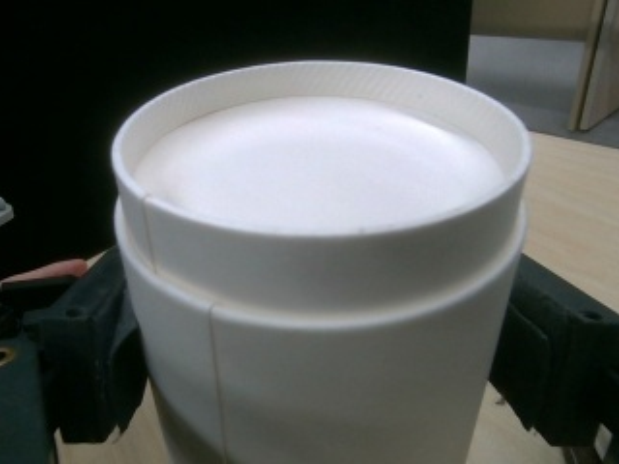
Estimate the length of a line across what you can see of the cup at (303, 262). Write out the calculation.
Physical size ~ 5.5 cm
Edge pixels: (124, 262), (517, 262)
Apparent size = 517 - 124 = 393 px
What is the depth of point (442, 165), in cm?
7.0
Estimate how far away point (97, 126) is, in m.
0.64
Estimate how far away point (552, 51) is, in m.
2.10
